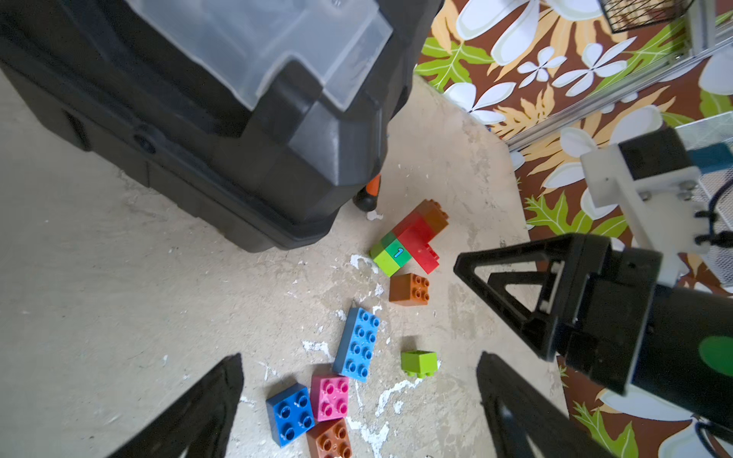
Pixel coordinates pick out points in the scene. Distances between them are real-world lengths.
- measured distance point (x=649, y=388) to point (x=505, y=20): 592 millimetres.
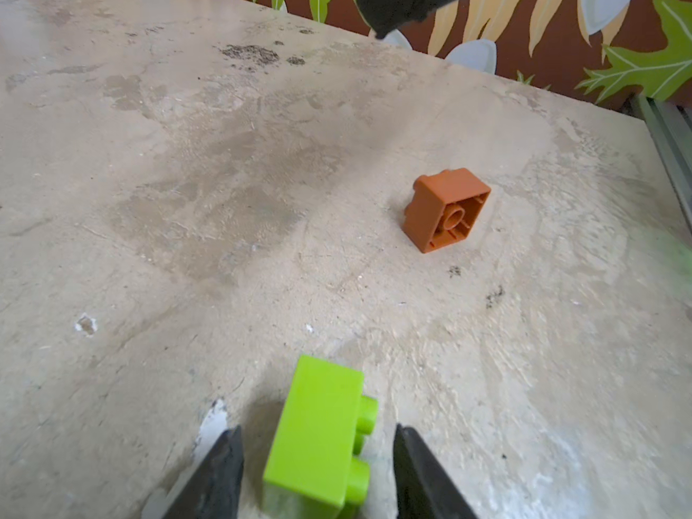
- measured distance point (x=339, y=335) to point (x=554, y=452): 84 millimetres.
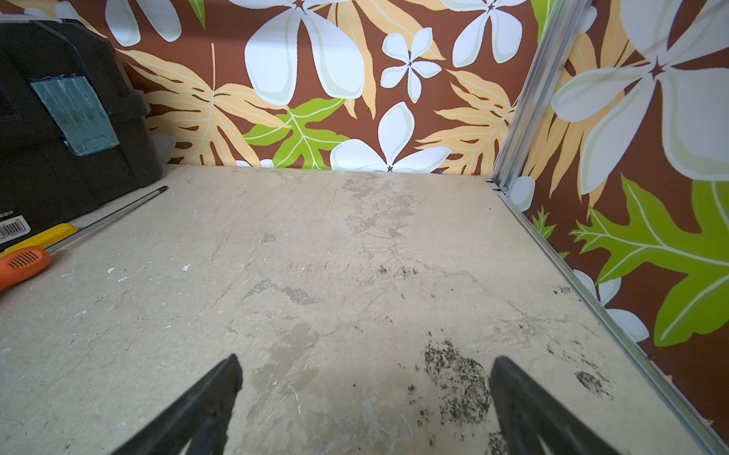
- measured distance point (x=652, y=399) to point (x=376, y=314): 218 millimetres.
